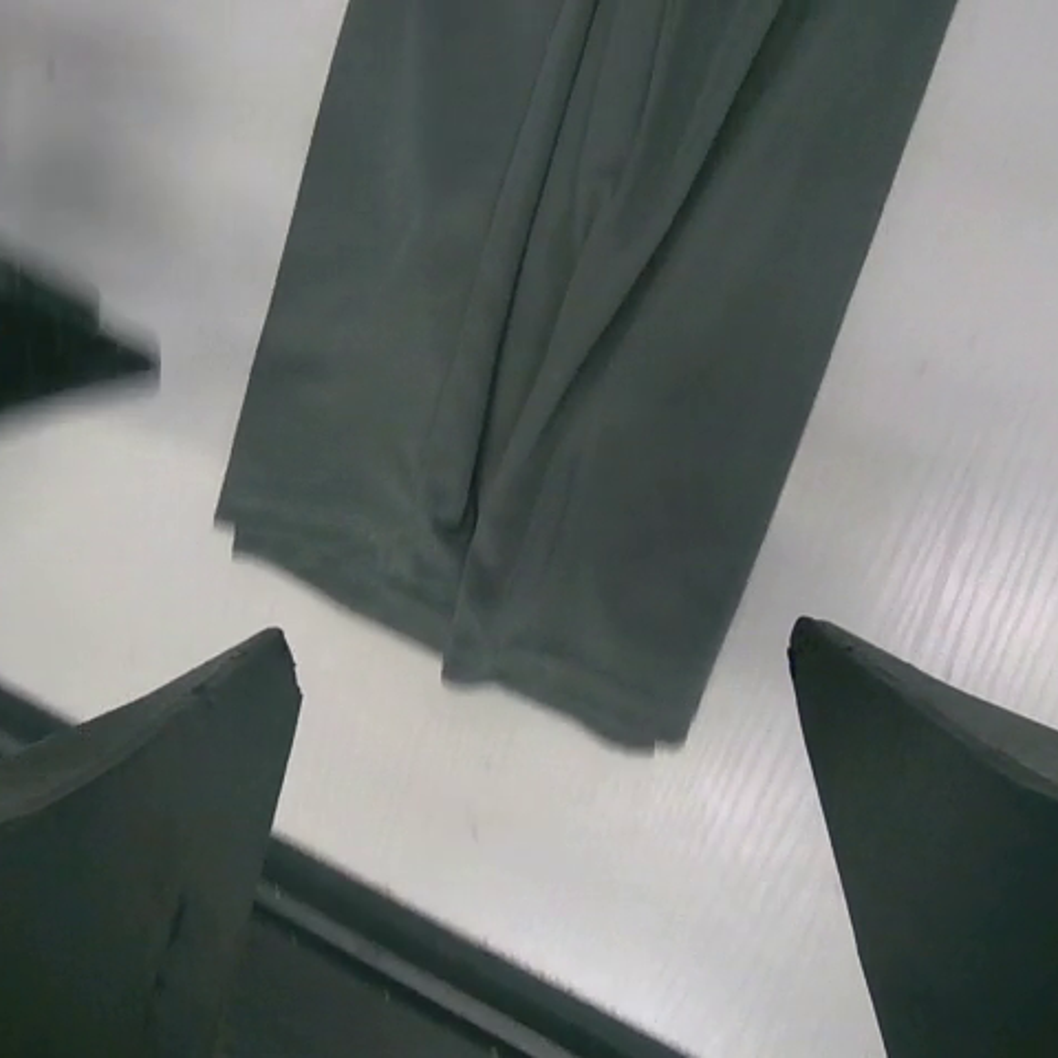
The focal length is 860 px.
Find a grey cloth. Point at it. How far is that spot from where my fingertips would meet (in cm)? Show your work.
Where the fingertips would meet: at (539, 643), depth ≈ 14.9 cm
Grey cloth: at (580, 232), depth ≈ 31.6 cm
Forward = object depth - fingertip depth = 31.6 - 14.9 = 16.7 cm
Right of the fingertips ≈ 1.4 cm
Down from the fingertips ≈ -13.1 cm
Straight-line distance = sqrt(forward^2 + right^2 + down^2) = sqrt(16.7^2 + 1.4^2 + (-13.1)^2) = 21.3 cm
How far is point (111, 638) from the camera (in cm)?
37.9
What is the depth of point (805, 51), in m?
0.291
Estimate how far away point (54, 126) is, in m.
0.375
